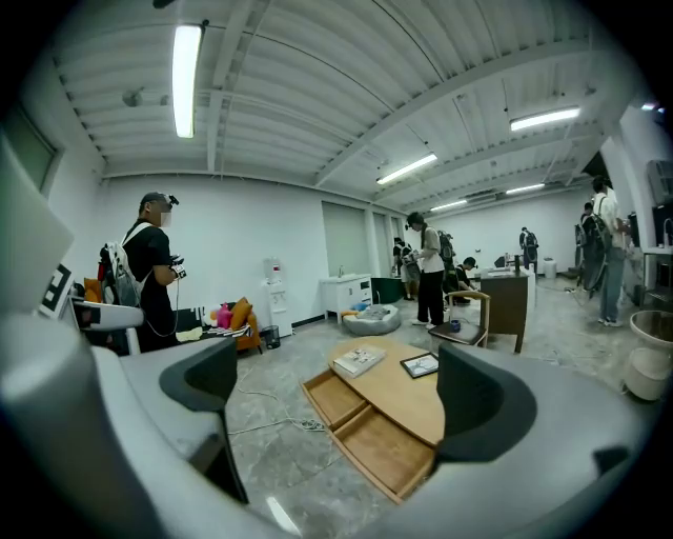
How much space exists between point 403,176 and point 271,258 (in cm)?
329.3

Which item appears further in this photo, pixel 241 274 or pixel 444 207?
pixel 444 207

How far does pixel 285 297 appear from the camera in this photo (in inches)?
93.15

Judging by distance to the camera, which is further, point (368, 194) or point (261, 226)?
point (368, 194)

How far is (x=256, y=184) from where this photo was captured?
97.67 inches

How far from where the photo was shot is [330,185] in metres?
3.239

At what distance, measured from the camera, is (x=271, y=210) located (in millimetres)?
2634

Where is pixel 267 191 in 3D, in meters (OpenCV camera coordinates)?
(-1.220, -1.351, 2.603)

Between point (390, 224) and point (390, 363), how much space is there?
4.791m

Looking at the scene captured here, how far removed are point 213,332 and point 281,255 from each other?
1.578m

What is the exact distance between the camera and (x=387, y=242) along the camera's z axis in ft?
16.281

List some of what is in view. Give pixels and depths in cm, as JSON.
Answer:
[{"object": "table", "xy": [406, 398], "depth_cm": 50.3}]

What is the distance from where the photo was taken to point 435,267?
5.925 feet

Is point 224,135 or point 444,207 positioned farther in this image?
point 444,207

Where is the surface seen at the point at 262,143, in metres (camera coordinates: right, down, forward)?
(-1.040, -1.748, 1.831)

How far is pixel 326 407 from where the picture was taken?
0.632 m

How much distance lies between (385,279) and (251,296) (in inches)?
107.00

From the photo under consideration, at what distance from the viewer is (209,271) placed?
1.978 meters
